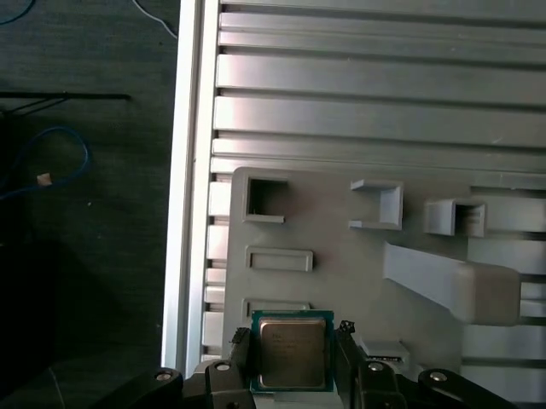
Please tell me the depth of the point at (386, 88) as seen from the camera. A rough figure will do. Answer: 31 centimeters
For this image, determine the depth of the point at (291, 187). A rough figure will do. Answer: 31 centimeters
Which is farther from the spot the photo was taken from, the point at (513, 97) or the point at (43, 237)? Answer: the point at (43, 237)
